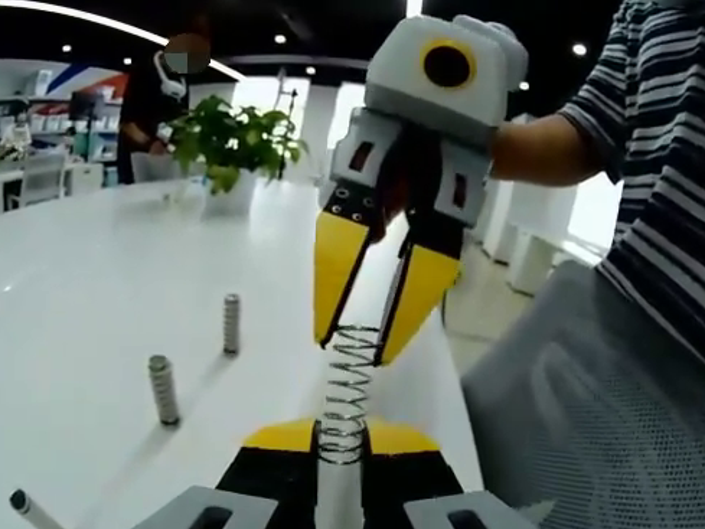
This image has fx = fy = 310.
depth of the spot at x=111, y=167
Its depth is about 3051 mm.
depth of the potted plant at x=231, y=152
Its depth is about 711 mm.
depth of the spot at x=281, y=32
Its depth is about 3405 mm.
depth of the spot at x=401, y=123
Its depth is about 158 mm.
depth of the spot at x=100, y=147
Its depth is about 3132 mm.
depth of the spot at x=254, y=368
Its depth is about 247 mm.
